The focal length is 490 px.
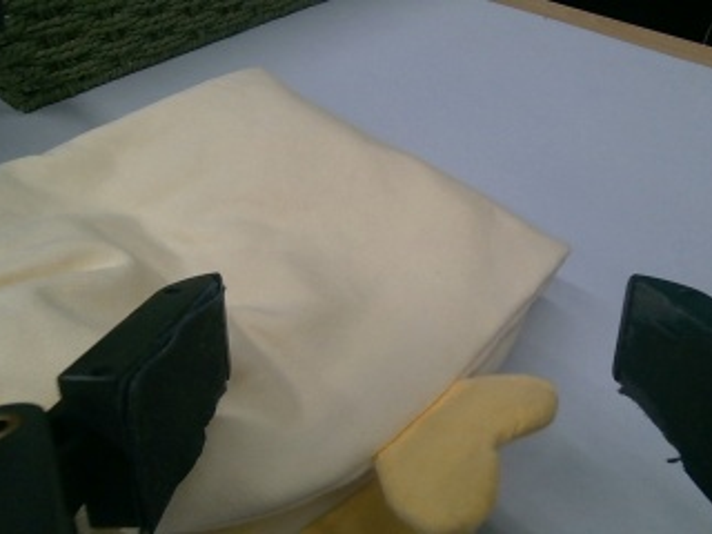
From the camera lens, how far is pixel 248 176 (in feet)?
0.543

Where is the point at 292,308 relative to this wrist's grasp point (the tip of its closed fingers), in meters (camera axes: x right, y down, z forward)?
(-0.029, 0.003, 0.003)

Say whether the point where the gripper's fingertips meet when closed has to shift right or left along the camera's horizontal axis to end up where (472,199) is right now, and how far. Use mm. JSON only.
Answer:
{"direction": "right", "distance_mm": 24}

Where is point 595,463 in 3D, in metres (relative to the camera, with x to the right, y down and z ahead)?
(0.070, 0.057, 0.137)

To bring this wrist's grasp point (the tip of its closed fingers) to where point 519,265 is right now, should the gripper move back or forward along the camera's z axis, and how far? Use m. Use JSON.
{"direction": "forward", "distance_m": 0.030}

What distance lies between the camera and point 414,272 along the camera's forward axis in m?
0.141

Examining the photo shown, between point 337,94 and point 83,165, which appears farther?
point 337,94

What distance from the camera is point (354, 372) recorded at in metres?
0.102

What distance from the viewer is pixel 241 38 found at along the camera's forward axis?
33.6 cm

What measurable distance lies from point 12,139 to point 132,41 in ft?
0.290

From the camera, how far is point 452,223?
15.0cm

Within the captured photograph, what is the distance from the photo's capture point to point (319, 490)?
0.291 feet

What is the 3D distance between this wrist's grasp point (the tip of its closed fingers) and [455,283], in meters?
0.029

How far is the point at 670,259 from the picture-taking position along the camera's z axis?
19.2 cm

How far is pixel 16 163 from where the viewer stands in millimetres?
160

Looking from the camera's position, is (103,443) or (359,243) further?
(359,243)

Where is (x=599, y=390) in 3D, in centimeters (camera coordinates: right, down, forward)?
(7.9, 4.0, 15.3)

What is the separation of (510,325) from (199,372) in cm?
8.1

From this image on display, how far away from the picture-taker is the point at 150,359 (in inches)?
2.65

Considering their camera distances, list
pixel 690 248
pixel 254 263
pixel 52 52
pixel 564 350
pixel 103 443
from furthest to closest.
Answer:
pixel 52 52 → pixel 690 248 → pixel 564 350 → pixel 254 263 → pixel 103 443

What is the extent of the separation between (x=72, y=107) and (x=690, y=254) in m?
0.317

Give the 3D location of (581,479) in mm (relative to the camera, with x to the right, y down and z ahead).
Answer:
(64, 61, 134)

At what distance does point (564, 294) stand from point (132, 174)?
16.1 cm

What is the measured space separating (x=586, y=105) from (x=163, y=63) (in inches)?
10.23

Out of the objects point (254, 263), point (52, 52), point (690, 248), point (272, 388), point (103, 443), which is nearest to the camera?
point (103, 443)

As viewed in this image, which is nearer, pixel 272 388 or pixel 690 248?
pixel 272 388

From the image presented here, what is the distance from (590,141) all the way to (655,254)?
0.084 metres
